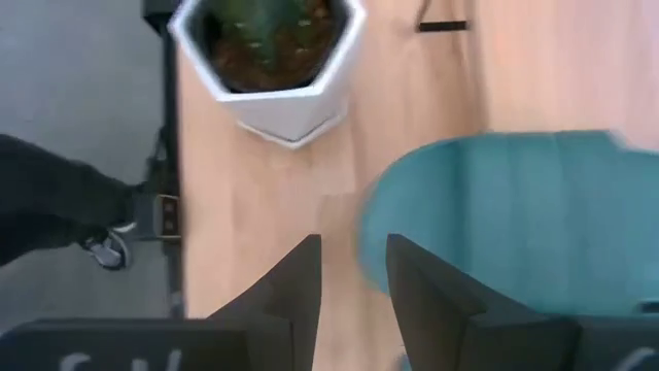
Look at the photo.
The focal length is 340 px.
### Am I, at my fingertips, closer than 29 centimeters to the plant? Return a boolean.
True

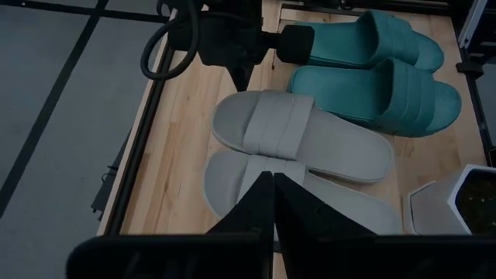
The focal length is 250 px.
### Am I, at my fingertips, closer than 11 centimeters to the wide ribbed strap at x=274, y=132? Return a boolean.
False

